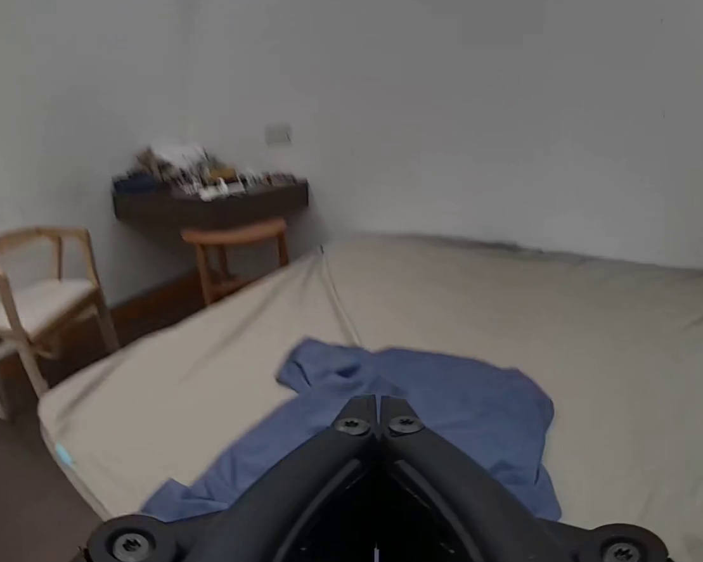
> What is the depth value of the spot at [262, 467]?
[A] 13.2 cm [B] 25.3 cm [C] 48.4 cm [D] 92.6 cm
C
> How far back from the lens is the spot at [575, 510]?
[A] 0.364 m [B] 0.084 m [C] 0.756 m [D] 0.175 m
A
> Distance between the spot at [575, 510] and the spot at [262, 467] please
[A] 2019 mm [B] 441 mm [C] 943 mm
B
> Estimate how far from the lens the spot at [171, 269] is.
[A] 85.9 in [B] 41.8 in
A
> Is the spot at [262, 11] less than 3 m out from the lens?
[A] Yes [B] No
A
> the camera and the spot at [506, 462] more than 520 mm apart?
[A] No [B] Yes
A
